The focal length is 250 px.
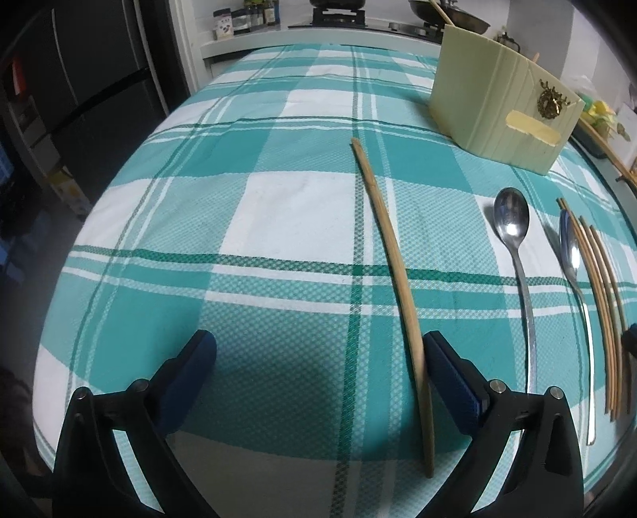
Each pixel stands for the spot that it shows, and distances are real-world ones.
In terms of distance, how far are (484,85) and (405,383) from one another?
24.1cm

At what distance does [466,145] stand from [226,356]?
268mm

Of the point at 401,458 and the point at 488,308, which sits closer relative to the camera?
the point at 401,458

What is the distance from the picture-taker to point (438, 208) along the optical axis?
0.505 feet

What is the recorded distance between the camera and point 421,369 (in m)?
0.099

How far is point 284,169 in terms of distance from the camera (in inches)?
6.90

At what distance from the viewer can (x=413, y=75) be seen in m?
0.338

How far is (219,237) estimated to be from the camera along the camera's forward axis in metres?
0.144

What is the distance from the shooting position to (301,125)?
0.694 feet

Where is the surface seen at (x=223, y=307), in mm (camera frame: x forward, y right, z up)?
(120, -48, -23)

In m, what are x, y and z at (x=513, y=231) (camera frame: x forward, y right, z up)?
(0.136, 0.144, 0.024)

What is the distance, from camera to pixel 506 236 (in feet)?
0.456

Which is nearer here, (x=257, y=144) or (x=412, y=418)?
(x=412, y=418)

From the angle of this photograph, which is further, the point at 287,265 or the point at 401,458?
the point at 287,265

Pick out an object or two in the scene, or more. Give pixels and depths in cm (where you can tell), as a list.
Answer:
- lone chopstick (395, 271): 12.8 cm
- dark fridge (79, 99)

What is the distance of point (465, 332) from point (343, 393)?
7.1cm

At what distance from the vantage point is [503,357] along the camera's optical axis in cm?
10.0

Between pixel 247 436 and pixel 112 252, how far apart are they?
0.528ft
